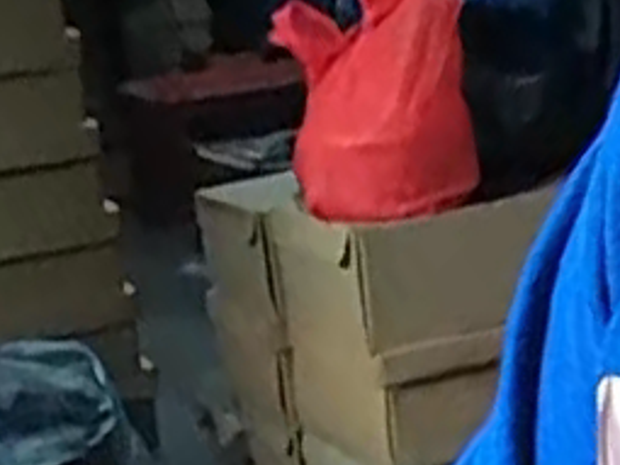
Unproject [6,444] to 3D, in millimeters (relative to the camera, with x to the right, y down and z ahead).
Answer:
(-342, 240, 1639)

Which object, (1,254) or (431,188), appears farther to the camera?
(1,254)

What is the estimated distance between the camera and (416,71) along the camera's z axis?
1.102m

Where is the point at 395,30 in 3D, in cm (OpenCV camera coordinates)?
(6.7, -15.8, 112.1)

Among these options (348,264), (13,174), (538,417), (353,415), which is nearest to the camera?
(538,417)

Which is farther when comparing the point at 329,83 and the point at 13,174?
the point at 13,174

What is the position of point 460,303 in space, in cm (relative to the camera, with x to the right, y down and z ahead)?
(12.2, 5.7, 114.4)

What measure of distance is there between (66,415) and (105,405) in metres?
0.053

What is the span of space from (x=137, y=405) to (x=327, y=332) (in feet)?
2.481

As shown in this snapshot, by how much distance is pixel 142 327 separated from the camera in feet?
6.826

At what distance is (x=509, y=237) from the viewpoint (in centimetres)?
117.8

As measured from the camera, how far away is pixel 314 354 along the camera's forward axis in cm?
124.5

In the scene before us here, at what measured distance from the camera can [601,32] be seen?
1.229 metres

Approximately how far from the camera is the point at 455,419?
45.02 inches

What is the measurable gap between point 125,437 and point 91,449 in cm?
4.9

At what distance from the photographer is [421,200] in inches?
44.39

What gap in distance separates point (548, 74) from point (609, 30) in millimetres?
82

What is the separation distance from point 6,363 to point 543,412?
1.487 m

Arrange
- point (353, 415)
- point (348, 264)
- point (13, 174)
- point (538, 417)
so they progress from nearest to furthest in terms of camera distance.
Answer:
point (538, 417)
point (348, 264)
point (353, 415)
point (13, 174)

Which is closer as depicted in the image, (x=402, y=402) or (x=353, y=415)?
(x=402, y=402)

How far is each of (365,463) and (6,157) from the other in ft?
2.705

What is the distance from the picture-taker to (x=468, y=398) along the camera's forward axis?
1134 mm

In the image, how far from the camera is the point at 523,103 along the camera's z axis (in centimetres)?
118.6
